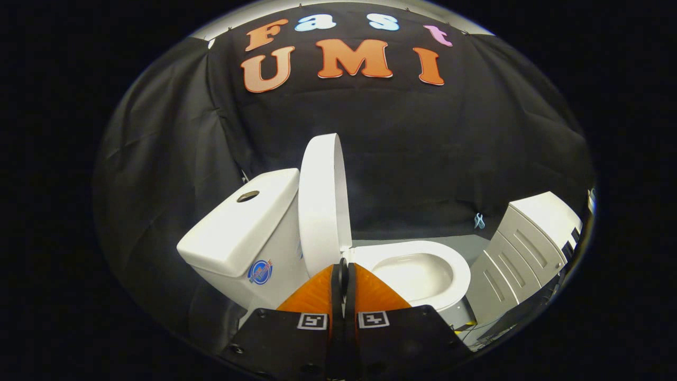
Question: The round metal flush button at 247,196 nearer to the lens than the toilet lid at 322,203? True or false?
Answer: false

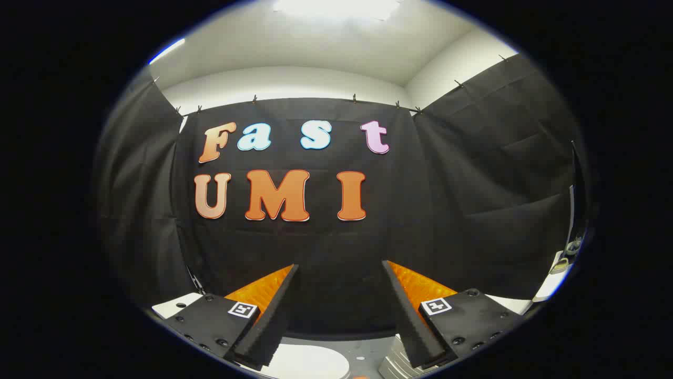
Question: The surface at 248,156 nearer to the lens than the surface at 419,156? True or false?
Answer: true

